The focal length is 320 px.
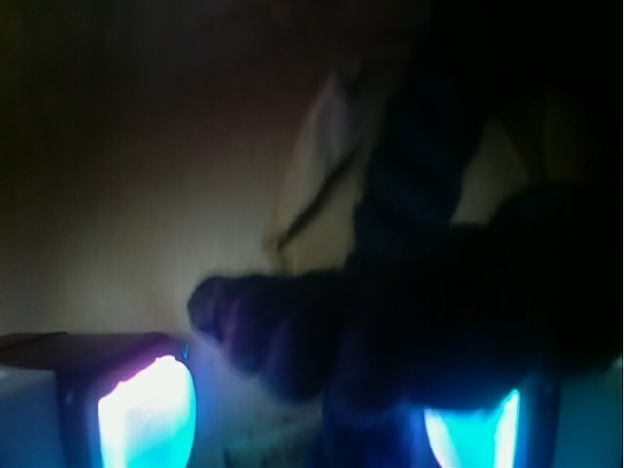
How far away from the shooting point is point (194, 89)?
91 mm

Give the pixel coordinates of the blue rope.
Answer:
[390,322]
